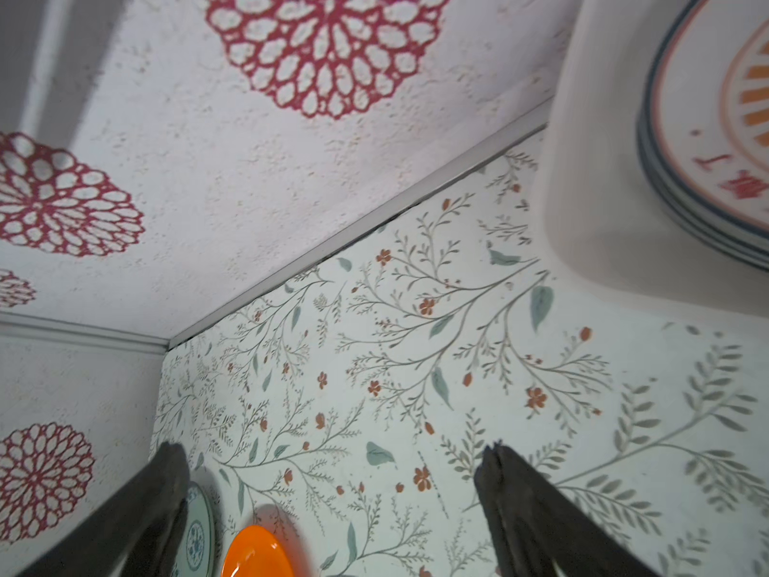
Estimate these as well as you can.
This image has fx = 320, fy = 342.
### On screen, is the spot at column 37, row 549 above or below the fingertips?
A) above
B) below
B

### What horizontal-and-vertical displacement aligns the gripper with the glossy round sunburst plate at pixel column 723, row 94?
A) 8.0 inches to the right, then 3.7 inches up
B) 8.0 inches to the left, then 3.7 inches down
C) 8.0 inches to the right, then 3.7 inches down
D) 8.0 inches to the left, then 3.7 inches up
A

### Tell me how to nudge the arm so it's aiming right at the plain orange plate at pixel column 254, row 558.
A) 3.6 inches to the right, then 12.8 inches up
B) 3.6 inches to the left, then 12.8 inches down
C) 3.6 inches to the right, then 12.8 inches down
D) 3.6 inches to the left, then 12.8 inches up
B

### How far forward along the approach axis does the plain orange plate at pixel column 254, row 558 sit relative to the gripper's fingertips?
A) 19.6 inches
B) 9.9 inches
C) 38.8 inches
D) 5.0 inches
D

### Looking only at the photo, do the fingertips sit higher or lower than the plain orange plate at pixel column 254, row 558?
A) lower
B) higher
B

